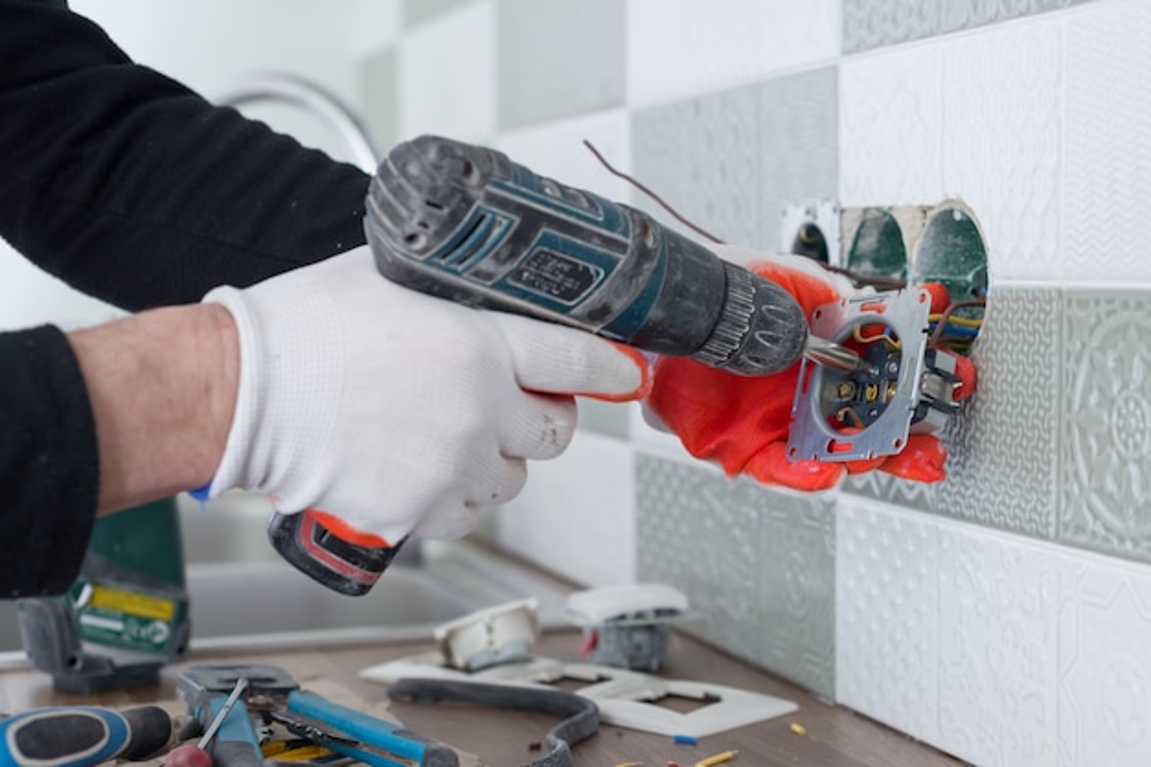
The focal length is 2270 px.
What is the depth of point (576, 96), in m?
1.467
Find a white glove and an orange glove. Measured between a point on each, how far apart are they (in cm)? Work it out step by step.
White glove: pixel (399, 398), depth: about 91.4 cm
Orange glove: pixel (767, 401), depth: about 107.4 cm
Offset in the image plane: about 16.2 cm
Depth offset = 107.4 - 91.4 = 16.0 cm
Distance = sqrt(offset in the image plane^2 + depth offset^2) = sqrt(16.2^2 + 16.0^2) = 22.8 cm
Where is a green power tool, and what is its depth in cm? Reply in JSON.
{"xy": [114, 606], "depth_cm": 119.7}
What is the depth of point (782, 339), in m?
0.994
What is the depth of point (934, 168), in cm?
106.6
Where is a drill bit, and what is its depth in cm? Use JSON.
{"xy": [835, 357], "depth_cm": 102.3}
